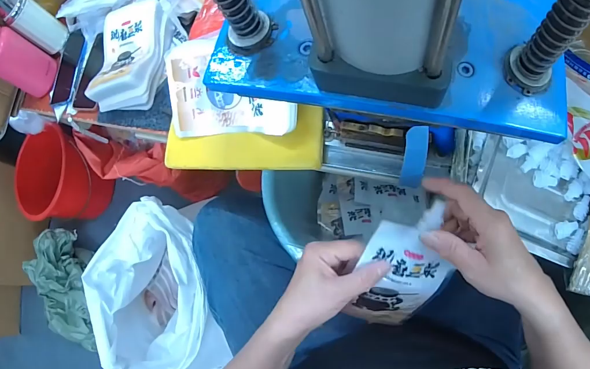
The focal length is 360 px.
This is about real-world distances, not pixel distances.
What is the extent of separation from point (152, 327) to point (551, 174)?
1.142 meters

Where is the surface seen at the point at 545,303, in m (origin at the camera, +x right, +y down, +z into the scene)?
(0.206, 0.107, 0.236)

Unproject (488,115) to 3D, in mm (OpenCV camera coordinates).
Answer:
(109, -38, 177)

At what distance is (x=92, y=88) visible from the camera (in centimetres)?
47.3

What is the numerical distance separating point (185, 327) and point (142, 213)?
258 millimetres

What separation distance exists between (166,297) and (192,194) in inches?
15.78

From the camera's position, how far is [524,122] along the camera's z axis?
172 millimetres

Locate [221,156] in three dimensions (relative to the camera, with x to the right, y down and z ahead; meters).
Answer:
(-0.092, -0.034, 0.440)

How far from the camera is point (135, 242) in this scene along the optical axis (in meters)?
0.744

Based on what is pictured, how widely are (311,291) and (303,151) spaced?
0.168 m

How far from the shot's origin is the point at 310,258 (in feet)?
1.073

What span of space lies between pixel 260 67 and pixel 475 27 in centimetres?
13.9

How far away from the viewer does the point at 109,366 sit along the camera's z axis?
63.4 cm

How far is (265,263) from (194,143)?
7.49 inches

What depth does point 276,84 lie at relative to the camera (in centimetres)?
20.9

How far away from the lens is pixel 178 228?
71.2 cm

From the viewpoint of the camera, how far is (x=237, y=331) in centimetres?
48.7

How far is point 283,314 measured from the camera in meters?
0.310
